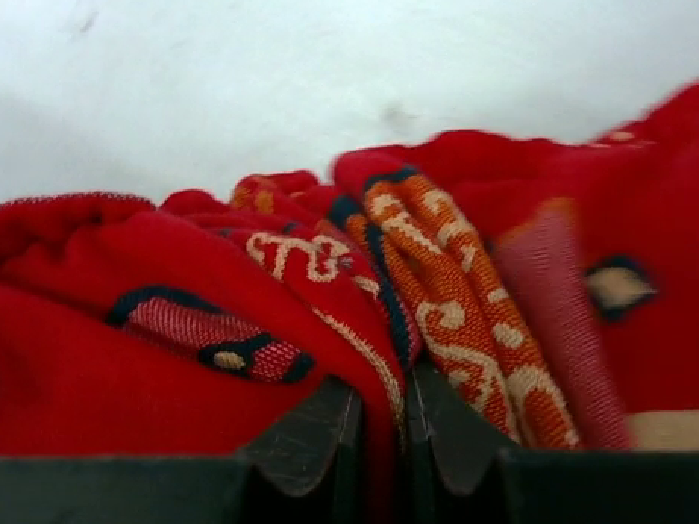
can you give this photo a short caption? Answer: gripper with bunched red fabric
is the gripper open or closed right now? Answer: it looks mostly closed, with its jaws close together.
Which is at less depth: the spot at column 693, row 326 or the spot at pixel column 401, row 338? Answer: That's the spot at pixel column 401, row 338.
At what distance from the camera does the spot at column 206, row 406 appear? Answer: It's 13.4 cm away.
Tell me if the spot at column 316, row 444 is beyond 19 cm from the camera. Answer: No
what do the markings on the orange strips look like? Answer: they're cream-colored swirls and curly shapes.
